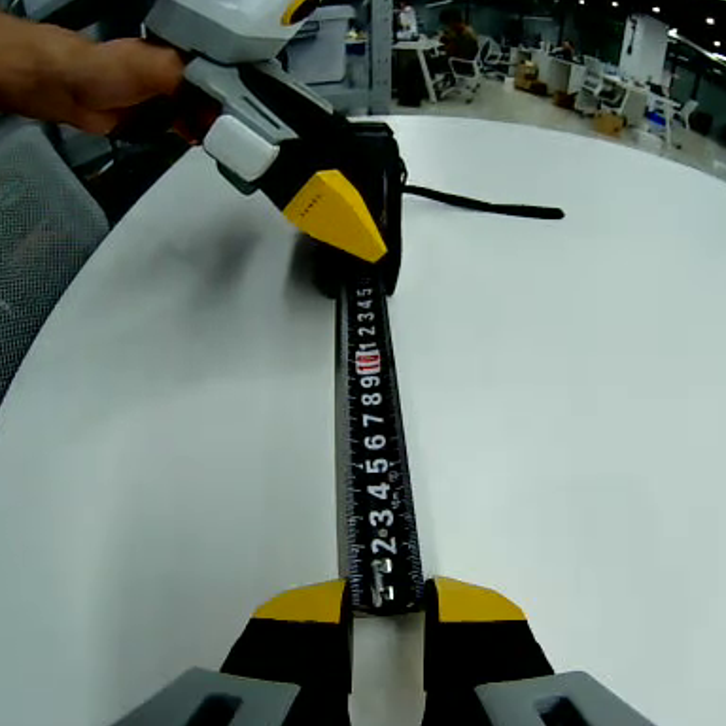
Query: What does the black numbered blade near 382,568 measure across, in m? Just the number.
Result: 0.023
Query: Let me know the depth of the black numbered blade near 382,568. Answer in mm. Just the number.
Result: 111
